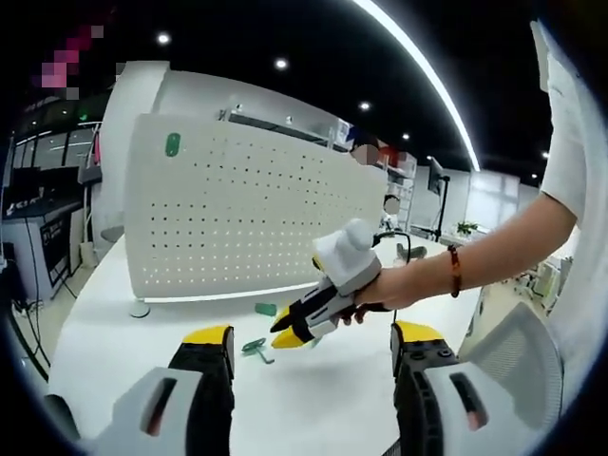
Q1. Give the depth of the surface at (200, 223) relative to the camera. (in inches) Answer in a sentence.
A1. The estimated depth of the surface at (200, 223) from the camera is 13.6 inches.

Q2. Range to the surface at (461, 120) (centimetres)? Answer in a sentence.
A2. The camera sees the surface at (461, 120) at a depth of 199.0 centimetres.

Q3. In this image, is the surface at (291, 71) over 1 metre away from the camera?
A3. Yes.

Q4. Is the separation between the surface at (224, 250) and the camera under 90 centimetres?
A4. Yes.

